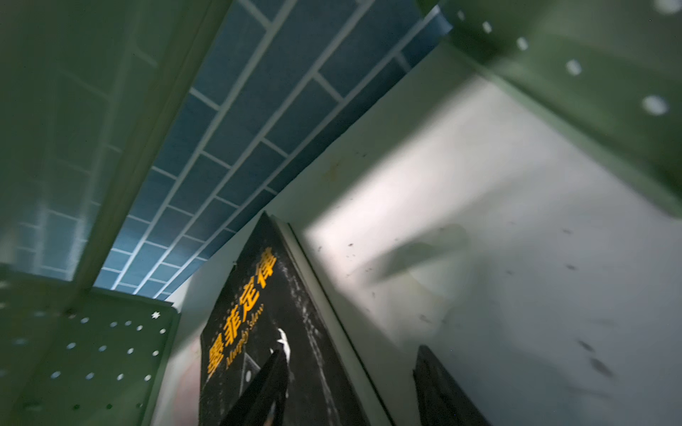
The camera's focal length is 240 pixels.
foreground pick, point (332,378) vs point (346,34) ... point (332,378)
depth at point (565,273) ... 8.2 centimeters
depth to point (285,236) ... 20.0 centimeters
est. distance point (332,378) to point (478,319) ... 6.8 centimeters
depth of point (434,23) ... 20.2 centimeters
